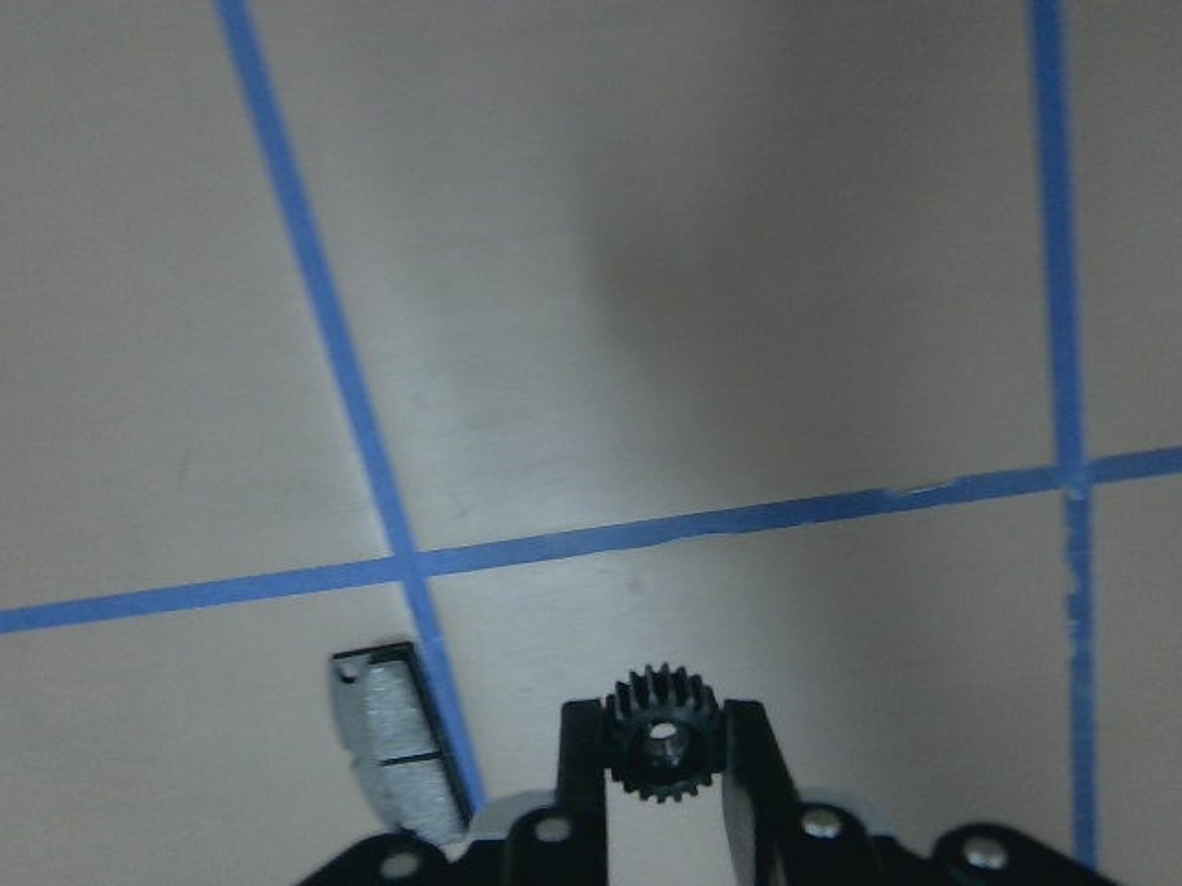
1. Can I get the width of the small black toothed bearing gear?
0.8 inches
